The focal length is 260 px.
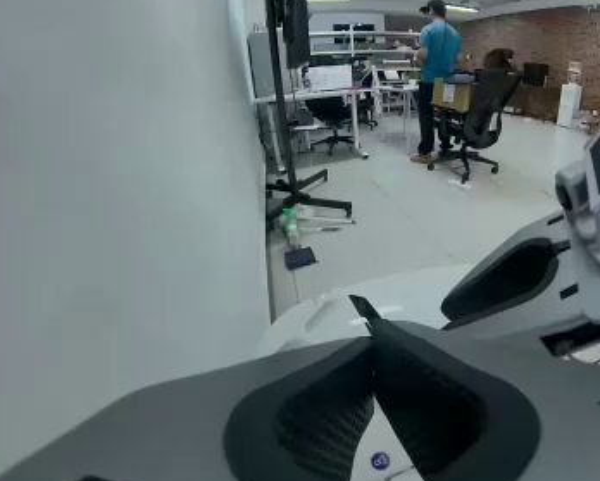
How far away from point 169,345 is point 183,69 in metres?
0.563

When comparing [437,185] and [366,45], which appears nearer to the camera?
[437,185]

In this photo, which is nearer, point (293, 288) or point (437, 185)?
point (293, 288)

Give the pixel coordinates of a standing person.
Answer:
[430,74]

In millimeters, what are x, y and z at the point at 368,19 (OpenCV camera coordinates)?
(1105, -4280, 3837)

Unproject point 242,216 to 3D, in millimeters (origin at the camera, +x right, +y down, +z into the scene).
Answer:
(-229, -92, 1046)

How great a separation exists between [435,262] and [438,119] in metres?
1.301

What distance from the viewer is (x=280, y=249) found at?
1.544 meters

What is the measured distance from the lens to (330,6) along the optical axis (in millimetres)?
3775

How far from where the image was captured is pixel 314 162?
2.670 meters

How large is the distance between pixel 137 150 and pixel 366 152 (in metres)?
2.701

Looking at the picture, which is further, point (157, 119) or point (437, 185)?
point (437, 185)

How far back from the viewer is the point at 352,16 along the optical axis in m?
3.841

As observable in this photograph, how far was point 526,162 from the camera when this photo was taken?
1.837m

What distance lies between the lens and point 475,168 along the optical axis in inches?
75.63

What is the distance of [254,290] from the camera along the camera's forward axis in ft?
3.134

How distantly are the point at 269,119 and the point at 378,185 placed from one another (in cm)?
139.2

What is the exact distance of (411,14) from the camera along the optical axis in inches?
143.28
